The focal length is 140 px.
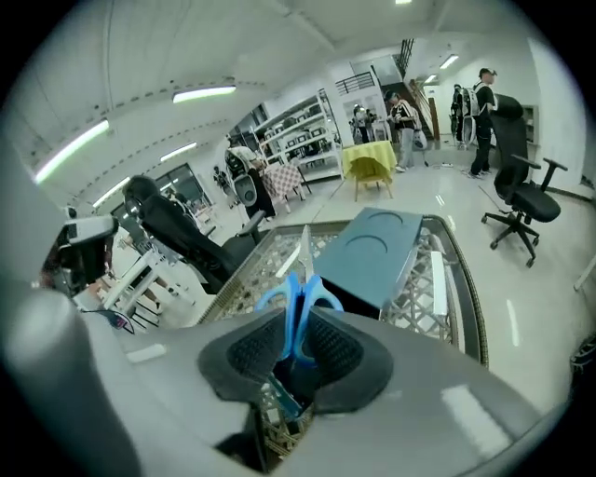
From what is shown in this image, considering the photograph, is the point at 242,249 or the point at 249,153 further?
the point at 249,153

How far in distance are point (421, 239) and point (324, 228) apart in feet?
0.982

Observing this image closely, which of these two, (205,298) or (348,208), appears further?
(348,208)

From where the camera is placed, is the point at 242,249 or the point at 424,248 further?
the point at 242,249

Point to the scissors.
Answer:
(298, 296)

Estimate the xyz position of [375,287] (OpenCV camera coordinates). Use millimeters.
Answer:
(115, 73, 184)

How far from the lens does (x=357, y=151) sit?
135.7cm

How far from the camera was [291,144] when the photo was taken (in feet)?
10.364

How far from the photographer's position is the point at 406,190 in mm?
1687

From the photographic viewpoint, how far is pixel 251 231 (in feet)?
2.490

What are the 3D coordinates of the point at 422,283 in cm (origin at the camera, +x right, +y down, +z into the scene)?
(24.4, 8.9, 21.2)

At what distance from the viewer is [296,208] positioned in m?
2.571

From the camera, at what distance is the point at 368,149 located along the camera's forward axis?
128.6cm

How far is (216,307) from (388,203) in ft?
6.581

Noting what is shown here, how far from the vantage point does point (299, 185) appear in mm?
2606

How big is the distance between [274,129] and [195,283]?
3831 mm

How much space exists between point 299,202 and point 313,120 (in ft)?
6.234

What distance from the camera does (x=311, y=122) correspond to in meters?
2.647
